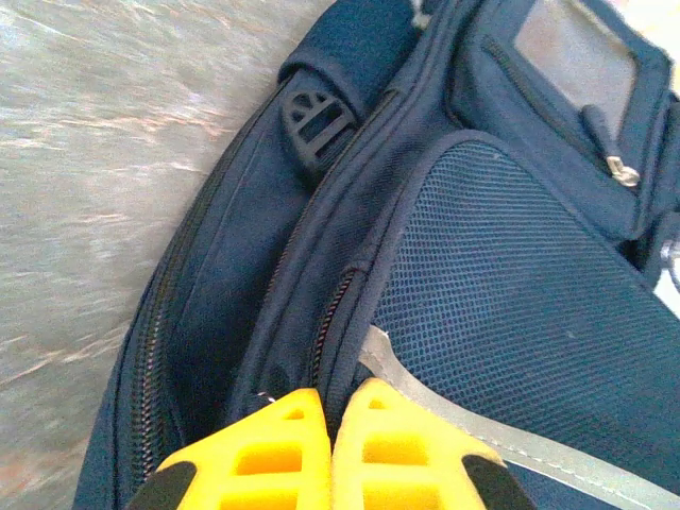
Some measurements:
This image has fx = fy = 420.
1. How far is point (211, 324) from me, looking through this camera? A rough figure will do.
Approximately 13 centimetres.
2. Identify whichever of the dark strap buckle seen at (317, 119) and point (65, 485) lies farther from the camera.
It would be the dark strap buckle seen at (317, 119).
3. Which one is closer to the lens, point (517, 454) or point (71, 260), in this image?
point (517, 454)
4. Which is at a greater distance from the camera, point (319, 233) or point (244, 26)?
Point (244, 26) is more distant.
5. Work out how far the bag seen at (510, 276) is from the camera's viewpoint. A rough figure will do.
Roughly 14 centimetres from the viewpoint.
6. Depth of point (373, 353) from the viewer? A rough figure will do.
10 centimetres.
